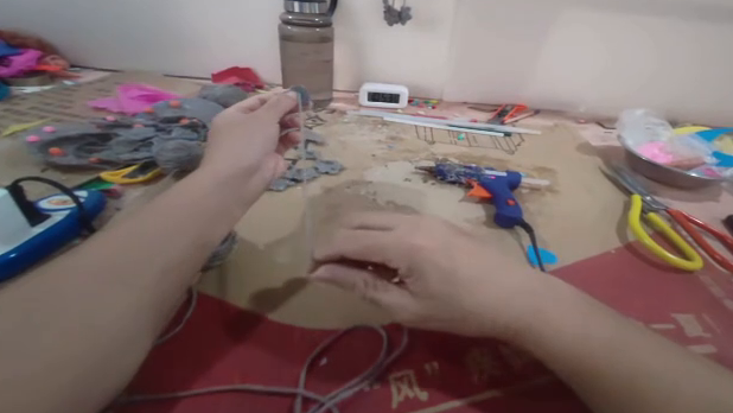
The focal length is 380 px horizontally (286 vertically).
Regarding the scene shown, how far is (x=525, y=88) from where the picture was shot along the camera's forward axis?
2.065ft

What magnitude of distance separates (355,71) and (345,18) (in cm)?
13.3

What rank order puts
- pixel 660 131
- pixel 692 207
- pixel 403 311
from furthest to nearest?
pixel 660 131 → pixel 692 207 → pixel 403 311

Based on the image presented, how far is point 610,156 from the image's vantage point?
525 mm

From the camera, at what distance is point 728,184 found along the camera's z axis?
47.5cm

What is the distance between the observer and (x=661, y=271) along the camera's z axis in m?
0.34

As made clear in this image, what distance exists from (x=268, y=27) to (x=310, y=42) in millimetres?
155

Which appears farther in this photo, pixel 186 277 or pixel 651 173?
pixel 651 173

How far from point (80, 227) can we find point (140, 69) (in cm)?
54.8

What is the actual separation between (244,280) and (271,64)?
55.4 centimetres

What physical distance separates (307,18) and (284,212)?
0.39m

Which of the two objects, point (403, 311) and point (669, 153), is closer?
point (403, 311)

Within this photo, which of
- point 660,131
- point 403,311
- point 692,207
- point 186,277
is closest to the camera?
point 403,311

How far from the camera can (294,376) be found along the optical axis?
10.59 inches

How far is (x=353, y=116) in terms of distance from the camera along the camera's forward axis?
1.930ft

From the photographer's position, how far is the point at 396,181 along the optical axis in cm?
44.2

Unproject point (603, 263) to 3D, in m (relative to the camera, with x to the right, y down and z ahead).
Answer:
(0.214, 0.068, 0.342)

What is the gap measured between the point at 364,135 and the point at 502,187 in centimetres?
22.9

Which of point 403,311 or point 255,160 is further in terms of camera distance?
point 255,160

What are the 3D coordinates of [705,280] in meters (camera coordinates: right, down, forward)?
(0.300, 0.087, 0.328)

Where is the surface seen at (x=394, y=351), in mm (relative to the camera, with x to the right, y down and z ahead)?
(21, 115, 277)

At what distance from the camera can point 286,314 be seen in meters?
0.30

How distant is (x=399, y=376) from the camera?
0.877 ft
